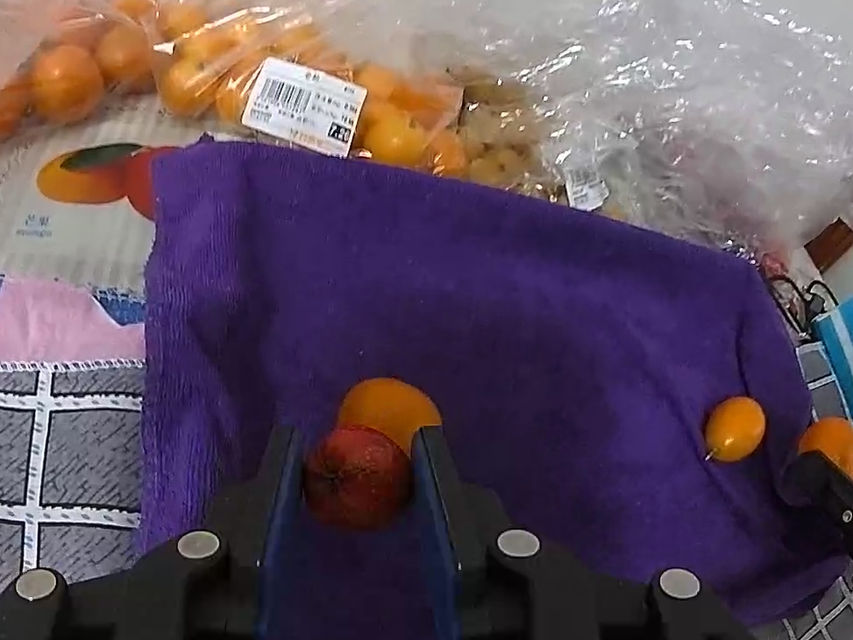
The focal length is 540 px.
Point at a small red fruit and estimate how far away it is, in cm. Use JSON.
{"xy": [356, 482], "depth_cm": 10.7}
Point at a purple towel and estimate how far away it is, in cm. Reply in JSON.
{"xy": [575, 347], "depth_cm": 24.0}
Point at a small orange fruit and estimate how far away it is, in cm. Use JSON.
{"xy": [736, 423], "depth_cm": 21.5}
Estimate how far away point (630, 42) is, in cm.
23.9
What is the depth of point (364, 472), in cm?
10.9
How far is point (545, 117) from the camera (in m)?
0.259
